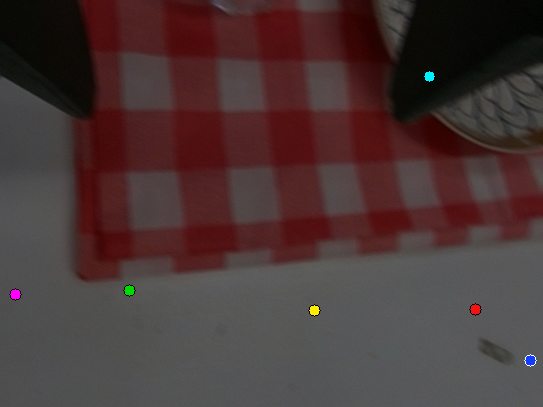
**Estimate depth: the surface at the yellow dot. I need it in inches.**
about 12.5 inches

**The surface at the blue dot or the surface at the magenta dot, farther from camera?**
the surface at the blue dot

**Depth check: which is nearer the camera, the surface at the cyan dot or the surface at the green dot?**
the surface at the cyan dot

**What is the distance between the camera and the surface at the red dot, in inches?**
about 14.6 inches

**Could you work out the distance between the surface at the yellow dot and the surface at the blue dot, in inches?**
about 7.2 inches

